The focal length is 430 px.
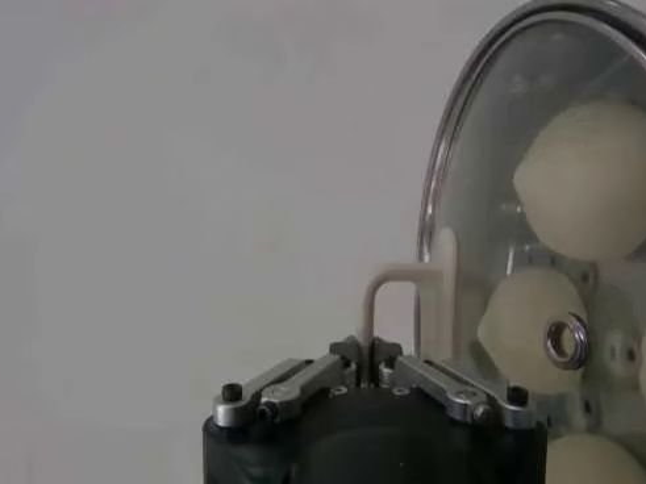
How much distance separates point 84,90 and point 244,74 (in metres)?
0.172

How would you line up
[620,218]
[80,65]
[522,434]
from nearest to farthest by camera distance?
[522,434]
[620,218]
[80,65]

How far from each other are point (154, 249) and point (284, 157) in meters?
0.177

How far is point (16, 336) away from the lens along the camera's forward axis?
48.7cm

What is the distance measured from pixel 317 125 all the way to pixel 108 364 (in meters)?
0.358

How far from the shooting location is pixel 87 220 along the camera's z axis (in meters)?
0.484

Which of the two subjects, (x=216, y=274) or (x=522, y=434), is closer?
(x=522, y=434)

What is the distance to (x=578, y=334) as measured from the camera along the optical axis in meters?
0.245

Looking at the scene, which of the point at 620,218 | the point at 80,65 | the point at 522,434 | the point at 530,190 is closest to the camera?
the point at 522,434

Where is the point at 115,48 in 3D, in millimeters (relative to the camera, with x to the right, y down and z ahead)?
(-225, -210, 475)

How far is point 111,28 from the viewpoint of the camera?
0.474 meters

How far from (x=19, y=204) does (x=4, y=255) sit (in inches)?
2.30

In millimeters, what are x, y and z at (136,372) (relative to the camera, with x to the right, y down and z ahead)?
(-210, 148, 494)

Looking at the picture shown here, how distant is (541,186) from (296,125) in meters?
0.345

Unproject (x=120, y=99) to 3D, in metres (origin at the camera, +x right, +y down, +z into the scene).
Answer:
(-0.220, -0.155, 0.477)

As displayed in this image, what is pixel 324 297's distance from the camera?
495mm

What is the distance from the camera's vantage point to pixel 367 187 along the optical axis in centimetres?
49.5

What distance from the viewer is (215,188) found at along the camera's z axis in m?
0.486

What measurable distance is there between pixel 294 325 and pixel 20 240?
314 mm

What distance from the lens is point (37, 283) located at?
485mm

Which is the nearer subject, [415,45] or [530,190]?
[530,190]

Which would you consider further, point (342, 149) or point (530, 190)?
point (342, 149)

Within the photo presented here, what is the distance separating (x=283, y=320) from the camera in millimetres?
494
